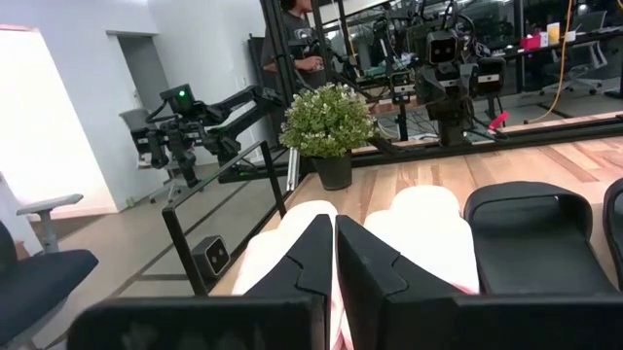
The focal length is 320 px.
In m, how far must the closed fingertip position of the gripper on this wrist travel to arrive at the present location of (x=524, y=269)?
0.213

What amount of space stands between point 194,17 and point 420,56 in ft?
13.962

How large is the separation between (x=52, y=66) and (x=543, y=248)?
4.127m

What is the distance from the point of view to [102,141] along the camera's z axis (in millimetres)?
3468

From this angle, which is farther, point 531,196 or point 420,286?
point 531,196

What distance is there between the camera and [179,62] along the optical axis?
430.3cm

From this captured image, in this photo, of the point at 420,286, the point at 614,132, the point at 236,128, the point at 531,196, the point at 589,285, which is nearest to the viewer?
the point at 420,286

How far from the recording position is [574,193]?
0.269 m

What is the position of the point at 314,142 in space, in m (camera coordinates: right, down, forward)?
(0.010, -0.059, 0.595)

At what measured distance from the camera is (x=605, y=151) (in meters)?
0.567

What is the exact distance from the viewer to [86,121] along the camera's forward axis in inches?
131.10

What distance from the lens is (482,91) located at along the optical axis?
0.543 meters

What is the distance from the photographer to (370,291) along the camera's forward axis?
2.72 inches

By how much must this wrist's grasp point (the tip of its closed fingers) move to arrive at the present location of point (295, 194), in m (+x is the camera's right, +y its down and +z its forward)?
(-0.042, 0.029, 0.604)

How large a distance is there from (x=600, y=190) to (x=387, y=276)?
55.9 cm

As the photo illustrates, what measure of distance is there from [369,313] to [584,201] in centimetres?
29.1

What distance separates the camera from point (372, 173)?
733 millimetres

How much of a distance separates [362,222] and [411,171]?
0.734ft

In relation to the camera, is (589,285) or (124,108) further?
(124,108)

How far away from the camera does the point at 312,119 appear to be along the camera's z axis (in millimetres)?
594

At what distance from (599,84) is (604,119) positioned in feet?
14.464

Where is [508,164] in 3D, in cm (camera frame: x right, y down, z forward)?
(38.3, -1.7, 60.3)

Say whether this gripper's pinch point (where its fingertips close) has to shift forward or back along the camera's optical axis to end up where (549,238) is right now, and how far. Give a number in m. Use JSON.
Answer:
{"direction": "forward", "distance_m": 0.161}

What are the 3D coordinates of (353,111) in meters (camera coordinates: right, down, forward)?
(0.087, -0.121, 0.616)

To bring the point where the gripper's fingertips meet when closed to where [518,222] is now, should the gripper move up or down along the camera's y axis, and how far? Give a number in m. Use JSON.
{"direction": "down", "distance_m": 0.027}

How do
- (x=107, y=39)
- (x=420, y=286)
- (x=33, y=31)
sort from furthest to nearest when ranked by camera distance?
(x=107, y=39), (x=33, y=31), (x=420, y=286)
